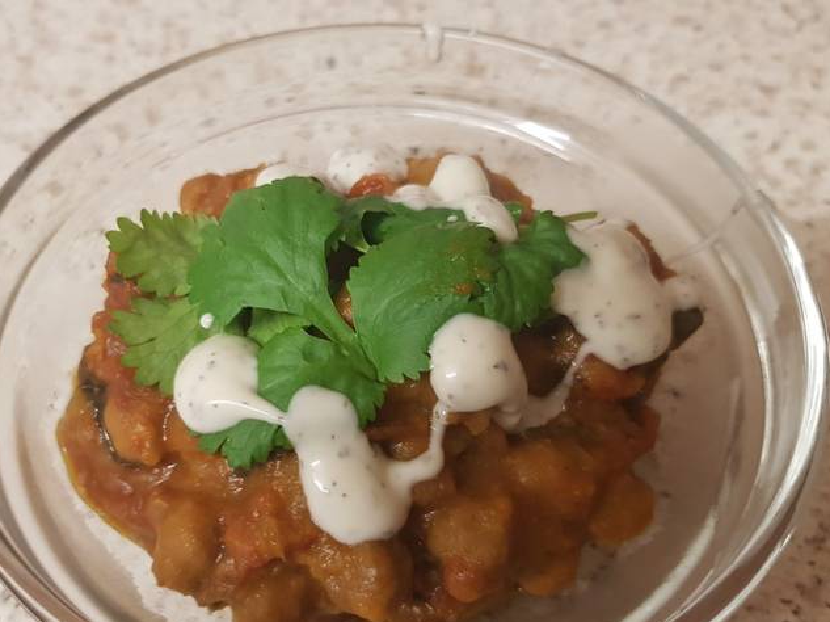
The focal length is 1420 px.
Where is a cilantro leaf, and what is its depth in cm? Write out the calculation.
Pixel: (285, 382)
Edges: (206, 450), (349, 356)
Size in the image = sqrt((349 - 206)^2 + (450 - 356)^2) = 171 px
Actual size ≈ 2.7 cm
Distance = focal length * actual size / size in the image = 1420 * 2.7 / 171 = 22.4 cm
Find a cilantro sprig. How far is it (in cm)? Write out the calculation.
Pixel: (298, 291)
Edges: (113, 315), (581, 256)
Size in the image = sqrt((581 - 113)^2 + (315 - 256)^2) = 472 px
Actual size ≈ 7.6 cm
Distance = focal length * actual size / size in the image = 1420 * 7.6 / 472 = 22.9 cm
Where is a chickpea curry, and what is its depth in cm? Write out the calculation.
Pixel: (399, 411)
Edges: (58, 427), (656, 421)
Size in the image = sqrt((656 - 58)^2 + (427 - 421)^2) = 598 px
Actual size ≈ 9.4 cm
Distance = focal length * actual size / size in the image = 1420 * 9.4 / 598 = 22.3 cm
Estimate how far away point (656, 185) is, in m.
0.28
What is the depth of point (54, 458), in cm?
25.6
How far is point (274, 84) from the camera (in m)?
0.30
